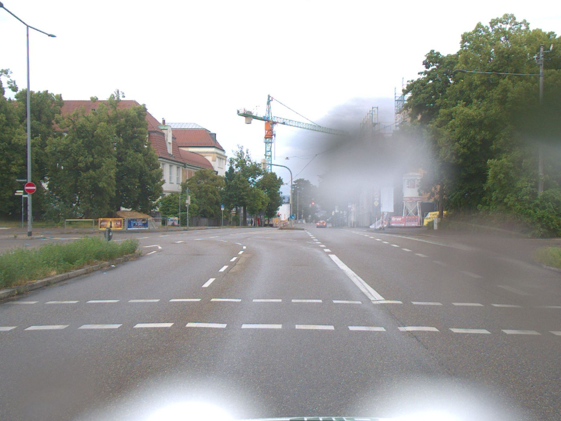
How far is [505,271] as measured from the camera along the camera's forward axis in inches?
600

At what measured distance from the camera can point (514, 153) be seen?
3448cm

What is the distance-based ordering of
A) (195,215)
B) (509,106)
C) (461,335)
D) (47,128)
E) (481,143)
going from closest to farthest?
(461,335) < (509,106) < (481,143) < (47,128) < (195,215)

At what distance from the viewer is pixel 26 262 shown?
12.2m

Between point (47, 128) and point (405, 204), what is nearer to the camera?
point (47, 128)

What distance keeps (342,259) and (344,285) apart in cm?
645

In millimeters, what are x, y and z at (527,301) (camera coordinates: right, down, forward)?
(4432, 1562, 9984)

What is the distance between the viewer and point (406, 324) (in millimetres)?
7730

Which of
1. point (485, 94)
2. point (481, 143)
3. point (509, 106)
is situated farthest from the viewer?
point (481, 143)

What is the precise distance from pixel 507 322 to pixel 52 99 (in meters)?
61.3

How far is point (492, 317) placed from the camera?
827 cm

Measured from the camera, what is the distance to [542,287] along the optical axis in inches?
481

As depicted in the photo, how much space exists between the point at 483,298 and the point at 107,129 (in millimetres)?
47542

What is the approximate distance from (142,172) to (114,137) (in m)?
4.99

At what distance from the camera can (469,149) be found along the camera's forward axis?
3880 centimetres

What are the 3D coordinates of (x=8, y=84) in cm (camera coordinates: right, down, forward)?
(-2481, -1097, 5272)

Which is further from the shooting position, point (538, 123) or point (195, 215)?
point (195, 215)

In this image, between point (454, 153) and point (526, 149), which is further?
point (454, 153)

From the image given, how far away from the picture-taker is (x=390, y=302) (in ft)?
31.2

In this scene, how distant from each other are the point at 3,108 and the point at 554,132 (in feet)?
147

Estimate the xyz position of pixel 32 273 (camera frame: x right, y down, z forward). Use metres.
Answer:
(-5.19, 1.25, 12.12)

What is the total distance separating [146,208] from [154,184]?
2.80 m

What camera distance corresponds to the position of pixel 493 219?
37622mm
